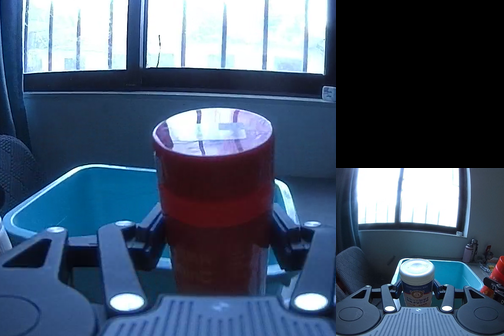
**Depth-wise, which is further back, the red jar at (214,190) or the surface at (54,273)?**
The red jar at (214,190)

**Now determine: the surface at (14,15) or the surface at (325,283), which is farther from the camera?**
The surface at (14,15)

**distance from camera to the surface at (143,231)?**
107 mm

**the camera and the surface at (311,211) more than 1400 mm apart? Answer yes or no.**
No

